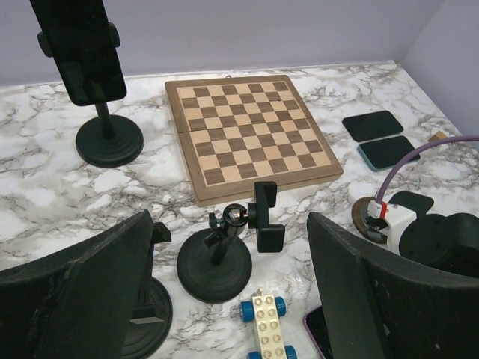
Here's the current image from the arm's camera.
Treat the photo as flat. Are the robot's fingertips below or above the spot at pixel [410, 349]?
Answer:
Above.
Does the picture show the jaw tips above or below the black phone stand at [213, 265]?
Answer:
Above.
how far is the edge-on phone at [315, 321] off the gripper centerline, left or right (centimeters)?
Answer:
11.3 centimeters to the right.
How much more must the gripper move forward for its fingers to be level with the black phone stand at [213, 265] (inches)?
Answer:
Roughly 4.0 inches.
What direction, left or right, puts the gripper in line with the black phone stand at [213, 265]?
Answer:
Left.
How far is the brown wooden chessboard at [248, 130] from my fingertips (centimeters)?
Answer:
Roughly 44.2 centimeters.
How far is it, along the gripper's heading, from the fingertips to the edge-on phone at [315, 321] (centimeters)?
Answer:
Roughly 3.4 centimeters.
